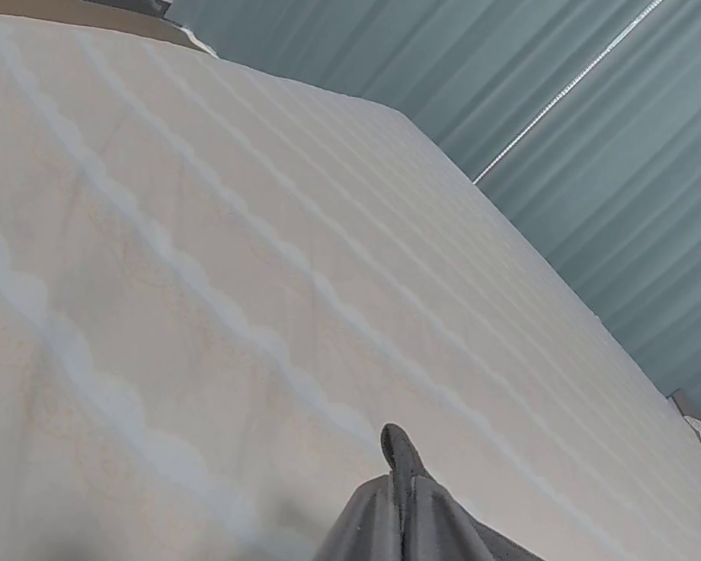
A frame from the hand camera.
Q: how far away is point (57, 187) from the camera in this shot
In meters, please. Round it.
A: The z-distance from the camera to point (57, 187) is 0.18 meters.
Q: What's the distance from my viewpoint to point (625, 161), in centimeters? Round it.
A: From the viewpoint of this photo, point (625, 161) is 115 centimeters away.
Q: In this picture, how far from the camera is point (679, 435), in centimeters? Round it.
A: In camera coordinates, point (679, 435) has a depth of 80 centimeters.
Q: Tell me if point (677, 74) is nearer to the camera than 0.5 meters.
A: No
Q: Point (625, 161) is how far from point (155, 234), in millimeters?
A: Taking depth into account, point (155, 234) and point (625, 161) are 1469 millimeters apart.
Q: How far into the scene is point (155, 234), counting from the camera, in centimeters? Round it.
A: Point (155, 234) has a depth from the camera of 20 centimeters.
